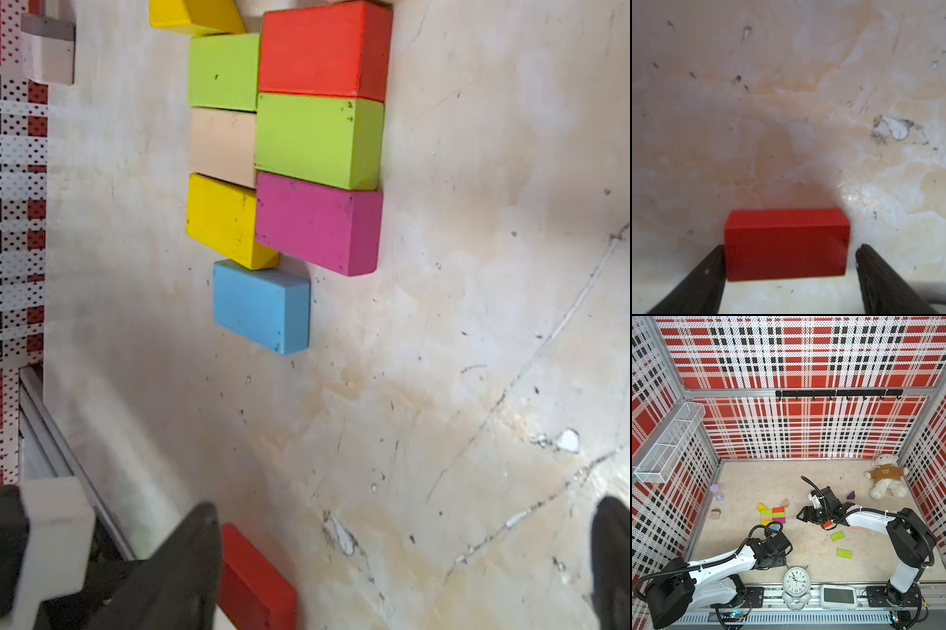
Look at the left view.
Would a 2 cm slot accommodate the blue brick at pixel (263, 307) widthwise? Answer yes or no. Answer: no
